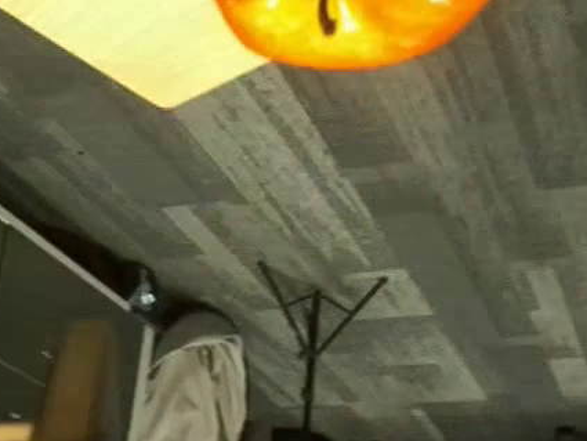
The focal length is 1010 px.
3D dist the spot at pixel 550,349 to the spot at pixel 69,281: 1.40 metres.
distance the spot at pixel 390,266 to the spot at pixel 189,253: 0.51 metres.
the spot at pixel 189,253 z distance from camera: 2.58 metres.
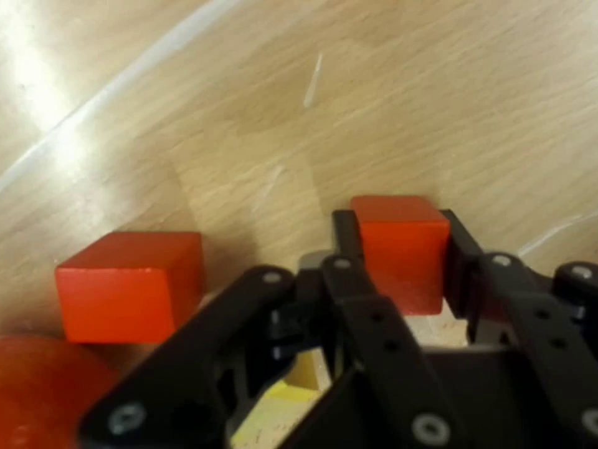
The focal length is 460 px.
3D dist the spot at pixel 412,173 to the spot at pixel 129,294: 0.11 metres.
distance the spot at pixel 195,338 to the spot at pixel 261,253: 0.09 metres.
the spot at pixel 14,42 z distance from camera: 0.17 metres.
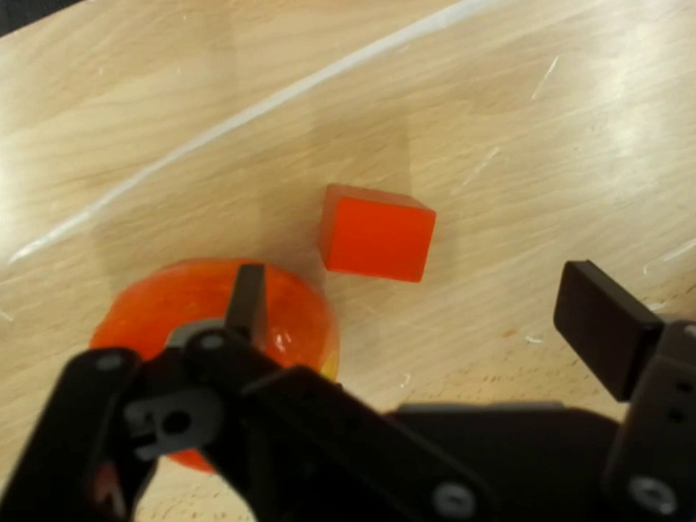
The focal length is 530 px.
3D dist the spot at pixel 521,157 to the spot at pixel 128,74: 0.16 metres.
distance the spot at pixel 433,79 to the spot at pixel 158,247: 0.13 metres.
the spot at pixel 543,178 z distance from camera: 0.23 metres.
